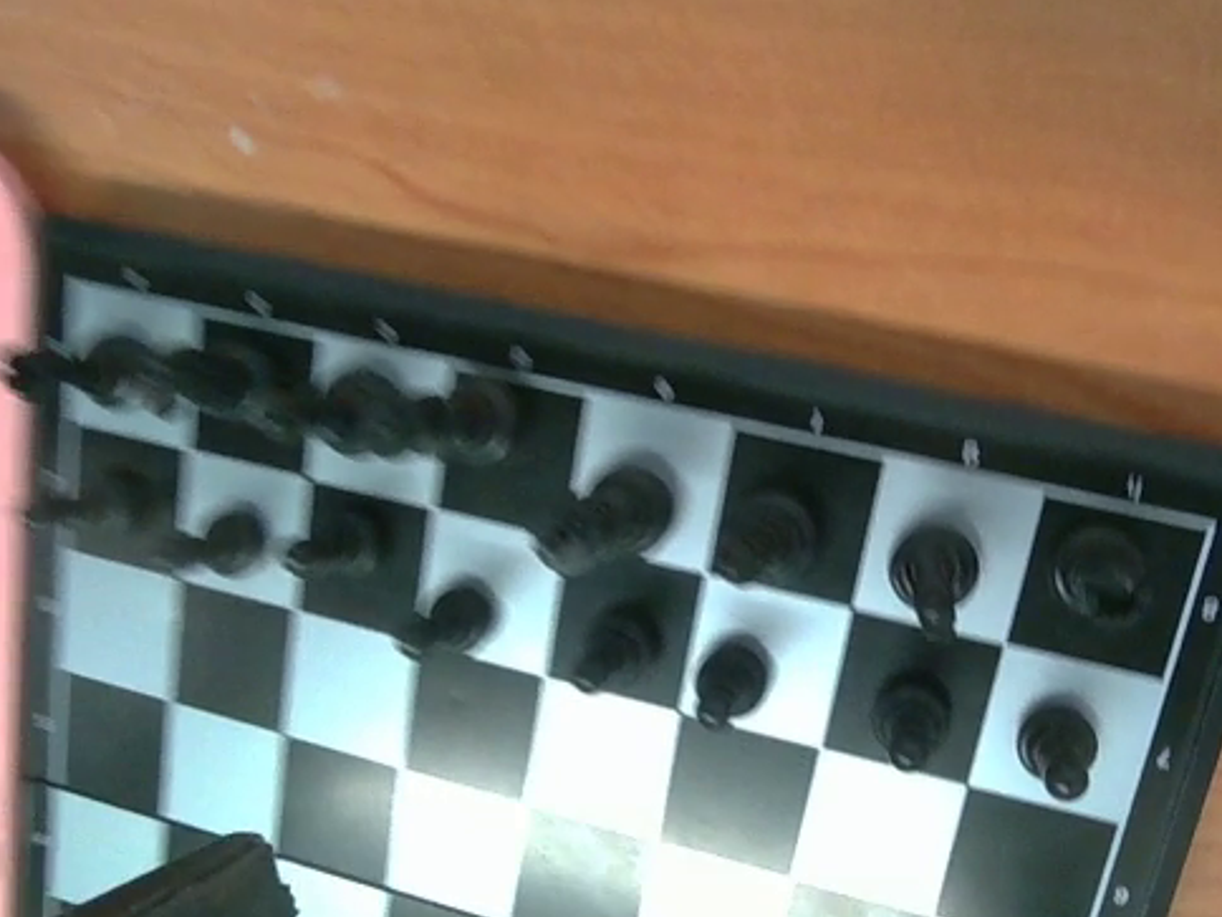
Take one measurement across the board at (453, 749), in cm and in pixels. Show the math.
True size ≈ 27.7 cm
Edges: (27, 666), (1172, 889)
Size in pixels = sqrt((1172 - 27)^2 + (889 - 666)^2) = 1167 px
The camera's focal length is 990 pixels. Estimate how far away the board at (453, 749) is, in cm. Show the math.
Distance from the camera = focal length * true size / size in pixels = 990 * 27.7 / 1167 = 23.5 cm
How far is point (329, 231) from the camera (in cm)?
22.8
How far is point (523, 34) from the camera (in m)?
0.211
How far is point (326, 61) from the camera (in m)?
0.221
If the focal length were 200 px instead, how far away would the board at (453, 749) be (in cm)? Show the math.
Distance from the camera = focal length * true size / size in pixels = 200 * 27.7 / 1167 = 4.7 cm
